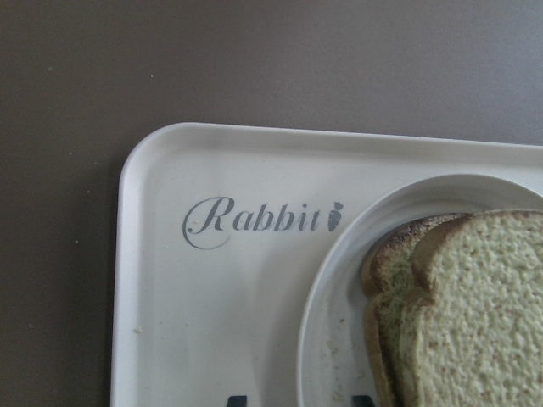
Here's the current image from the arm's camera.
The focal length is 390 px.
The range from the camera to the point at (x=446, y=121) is 251 millimeters.
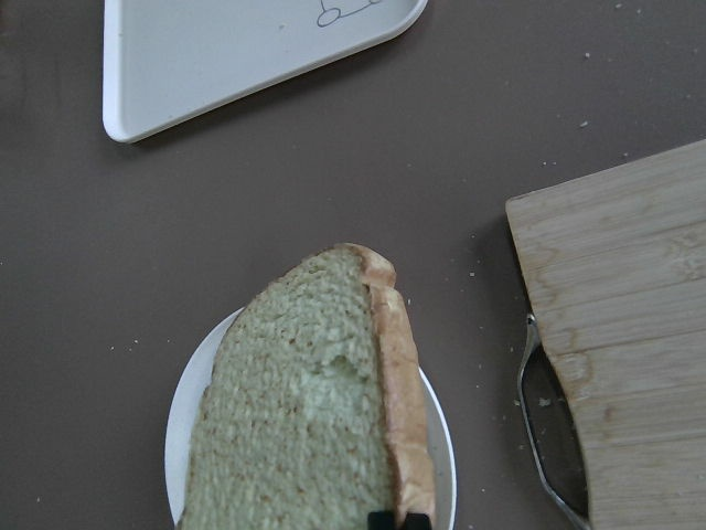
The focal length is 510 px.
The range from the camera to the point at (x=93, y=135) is 479 millimeters.
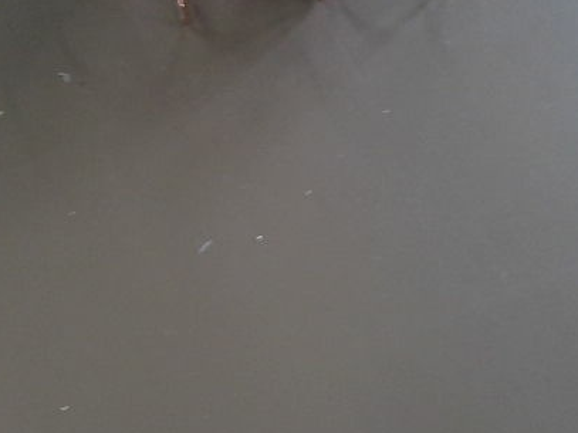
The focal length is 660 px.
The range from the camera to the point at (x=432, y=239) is 414 millimeters.
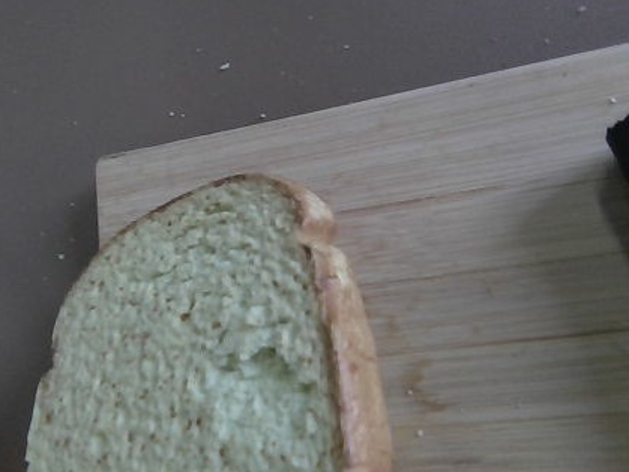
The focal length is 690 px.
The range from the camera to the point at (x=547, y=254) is 212 millimeters.
